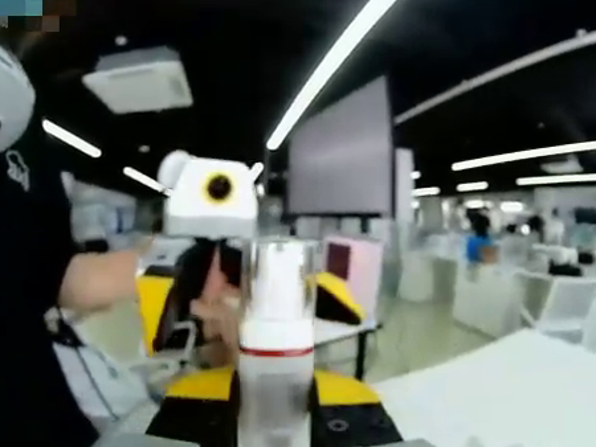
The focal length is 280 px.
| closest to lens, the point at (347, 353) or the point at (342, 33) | The point at (342, 33). |
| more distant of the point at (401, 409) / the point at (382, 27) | The point at (382, 27). |
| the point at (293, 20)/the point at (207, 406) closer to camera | The point at (207, 406). |
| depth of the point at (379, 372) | 2.0 metres. |
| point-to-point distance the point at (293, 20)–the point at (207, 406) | 2.6 metres. |
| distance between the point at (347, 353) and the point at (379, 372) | 0.3 metres. |
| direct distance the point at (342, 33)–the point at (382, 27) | 0.6 metres. |
